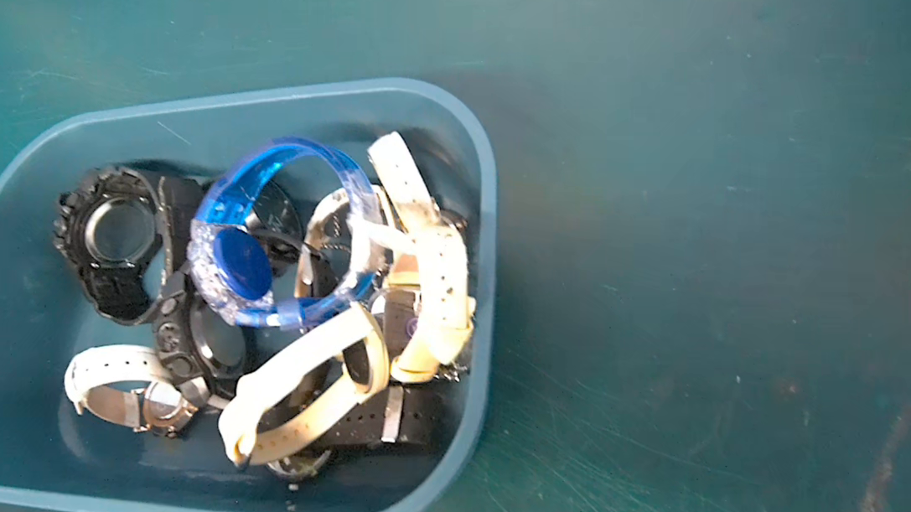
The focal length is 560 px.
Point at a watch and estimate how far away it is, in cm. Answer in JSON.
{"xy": [131, 205], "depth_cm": 27.9}
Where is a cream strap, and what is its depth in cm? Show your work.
Pixel: (265, 387)
Opposite edges: (226, 445), (382, 335)
Apparent size = sqrt((382 - 226)^2 + (445 - 335)^2) = 191 px
Real size: about 7.3 cm
Distance from the camera = focal length * real size / apparent size = 560 * 7.3 / 191 = 21.4 cm
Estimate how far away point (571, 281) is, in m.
0.254
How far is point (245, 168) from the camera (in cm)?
22.1
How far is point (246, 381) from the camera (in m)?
0.220
